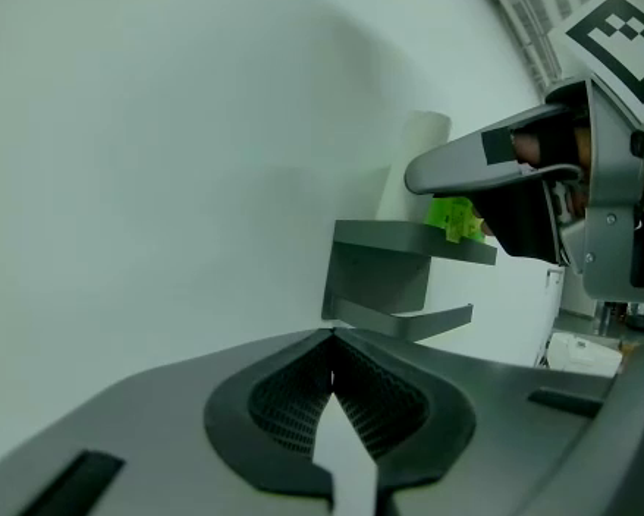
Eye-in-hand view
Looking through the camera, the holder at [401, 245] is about 141 mm away.
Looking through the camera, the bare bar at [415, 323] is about 158 mm away.
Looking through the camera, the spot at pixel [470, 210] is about 181 mm away.
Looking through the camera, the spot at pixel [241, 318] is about 170 mm away.
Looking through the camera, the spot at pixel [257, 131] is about 153 mm away.
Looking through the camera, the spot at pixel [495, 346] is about 512 mm away.
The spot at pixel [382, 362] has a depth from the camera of 77 mm.
